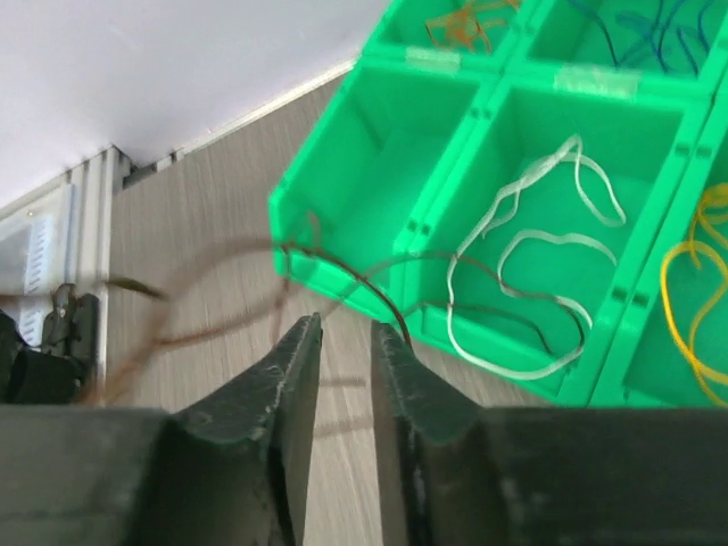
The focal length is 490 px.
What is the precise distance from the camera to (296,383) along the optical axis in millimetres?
105

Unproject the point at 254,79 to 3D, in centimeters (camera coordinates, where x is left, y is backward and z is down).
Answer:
(13.1, -58.0, -23.0)

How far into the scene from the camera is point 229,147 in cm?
52.9

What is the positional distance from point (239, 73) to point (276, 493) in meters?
0.57

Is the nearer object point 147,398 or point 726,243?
point 726,243

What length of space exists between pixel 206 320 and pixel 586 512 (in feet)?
1.45

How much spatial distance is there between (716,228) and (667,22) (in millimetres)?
180

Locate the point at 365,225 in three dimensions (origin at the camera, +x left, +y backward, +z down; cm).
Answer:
(-0.1, -41.3, -3.9)

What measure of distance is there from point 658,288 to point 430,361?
15.5 cm

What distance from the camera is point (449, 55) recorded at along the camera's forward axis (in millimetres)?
351

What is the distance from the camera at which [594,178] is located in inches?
13.89

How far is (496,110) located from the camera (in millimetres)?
318

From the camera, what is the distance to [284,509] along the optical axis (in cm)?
9.8

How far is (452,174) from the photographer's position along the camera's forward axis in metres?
0.31

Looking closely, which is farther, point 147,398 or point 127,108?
point 127,108

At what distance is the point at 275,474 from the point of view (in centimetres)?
8.7

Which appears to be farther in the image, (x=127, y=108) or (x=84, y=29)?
(x=127, y=108)
